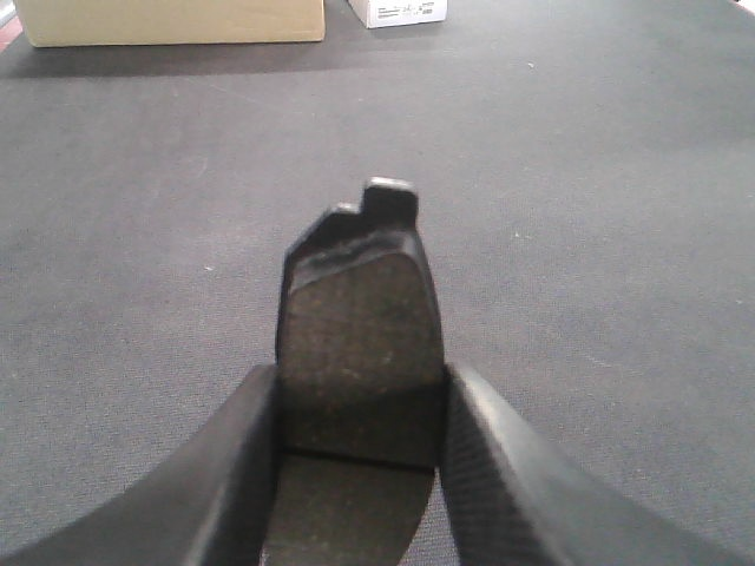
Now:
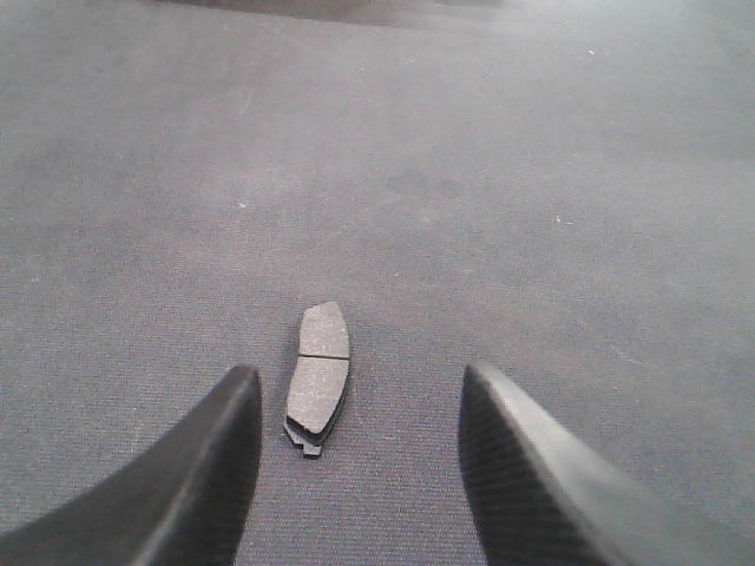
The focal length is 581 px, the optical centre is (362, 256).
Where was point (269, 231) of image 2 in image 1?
[238, 290]
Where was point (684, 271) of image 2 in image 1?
[644, 268]
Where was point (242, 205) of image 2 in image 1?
[209, 268]
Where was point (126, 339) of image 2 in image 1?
[108, 421]
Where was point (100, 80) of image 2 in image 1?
[58, 165]
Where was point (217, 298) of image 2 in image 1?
[194, 366]
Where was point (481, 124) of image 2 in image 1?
[433, 152]
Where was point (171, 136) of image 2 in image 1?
[133, 209]
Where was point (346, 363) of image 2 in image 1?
hidden
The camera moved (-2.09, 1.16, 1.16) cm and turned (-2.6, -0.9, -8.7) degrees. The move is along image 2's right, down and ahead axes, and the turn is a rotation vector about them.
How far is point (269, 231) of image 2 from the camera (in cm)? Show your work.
Same point in image 1: (238, 290)
Lens distortion: small
Corrected for the turn = (238, 290) rotated by (2.6, 0.9, 8.7) degrees = (246, 245)
Parallax in x = 246 − 269 = -23 px
Pixels from centre = 246 − 362 = -116 px
Depth = (focal length × move right − pixels from centre × move ahead) / parallax = (581 × (-2.09) − (-116) × 1.16) / (-23) = (-1214.29 − (-134.56)) / (-23) = -1079.73 / (-23) = 46.9 cm
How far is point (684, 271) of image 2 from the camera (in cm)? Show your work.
Same point in image 1: (644, 268)
Lens distortion: small
Corrected for the turn = (644, 268) rotated by (2.6, 0.9, 8.7) degrees = (652, 285)
Parallax in x = 652 − 684 = -32 px
Pixels from centre = 652 − 362 = 290 px
Depth = (focal length × move right − pixels from centre × move ahead) / parallax = (581 × (-2.09) − 290 × 1.16) / (-32) = (-1214.29 − 336.4) / (-32) = -1550.69 / (-32) = 48.5 cm
